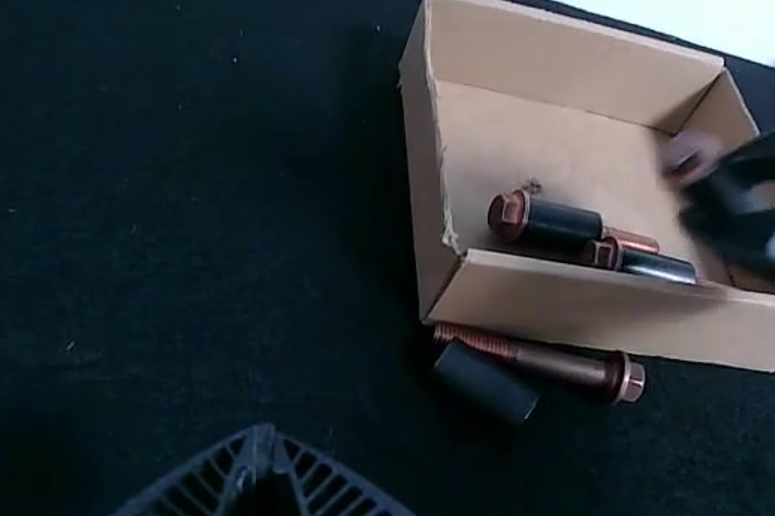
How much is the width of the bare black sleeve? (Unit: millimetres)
13 mm
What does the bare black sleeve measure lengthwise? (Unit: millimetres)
34 mm
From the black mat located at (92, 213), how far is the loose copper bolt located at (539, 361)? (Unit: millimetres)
159 mm
